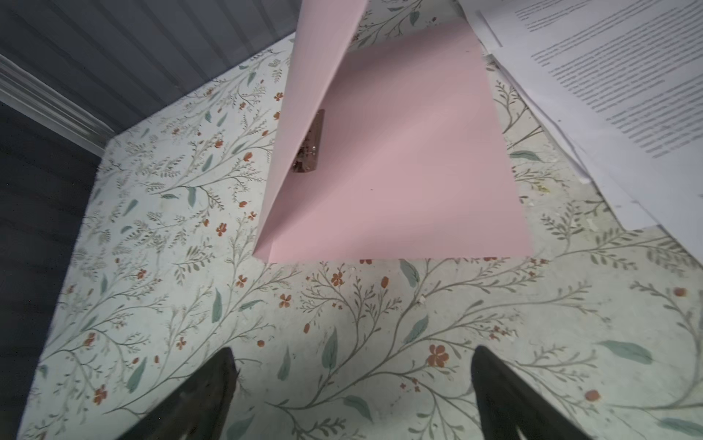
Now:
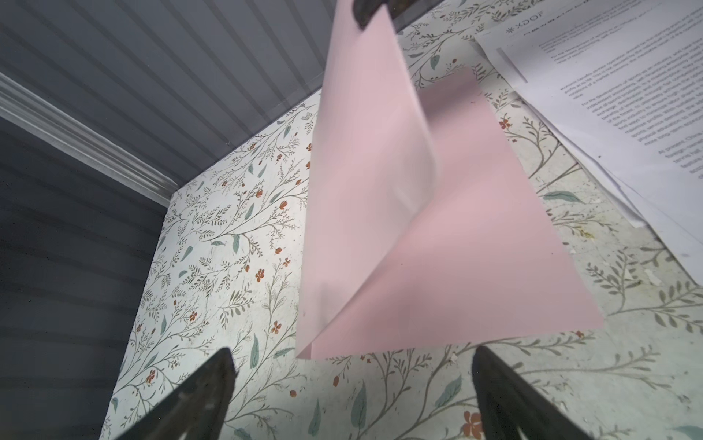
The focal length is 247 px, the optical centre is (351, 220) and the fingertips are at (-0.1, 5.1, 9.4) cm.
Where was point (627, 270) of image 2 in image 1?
[573, 220]
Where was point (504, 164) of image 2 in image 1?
[482, 119]
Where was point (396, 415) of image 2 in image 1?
[366, 353]
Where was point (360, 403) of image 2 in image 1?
[331, 347]
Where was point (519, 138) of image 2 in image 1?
[492, 100]
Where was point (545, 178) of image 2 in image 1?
[512, 139]
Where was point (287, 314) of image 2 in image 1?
[254, 267]
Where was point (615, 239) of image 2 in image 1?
[566, 194]
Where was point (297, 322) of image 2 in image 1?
[265, 275]
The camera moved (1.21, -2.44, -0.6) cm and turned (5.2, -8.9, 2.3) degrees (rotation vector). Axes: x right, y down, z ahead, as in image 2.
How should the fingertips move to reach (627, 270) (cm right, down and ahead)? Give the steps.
Match in image 1: (573, 220)
Lens distortion: small, but non-square pixels can throw off triangulation
Estimated depth ≈ 17.1 cm
Right of the camera ≈ 19.2 cm
Down from the camera ≈ 3.3 cm
Offset = (right, down, depth) - fingertips = (19.2, 3.3, 17.1) - (-0.1, 5.1, 9.4) = (19.3, -1.8, 7.7) cm
Between the fingers? no
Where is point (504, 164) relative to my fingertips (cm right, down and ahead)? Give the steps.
Match in image 1: (482, 119)
Lens distortion: small, but non-square pixels can throw off triangulation
Estimated depth ≈ 24.7 cm
Right of the camera ≈ 15.3 cm
Down from the camera ≈ -5.2 cm
Offset = (right, down, depth) - fingertips = (15.3, -5.2, 24.7) - (-0.1, 5.1, 9.4) = (15.4, -10.3, 15.3) cm
Between the fingers? no
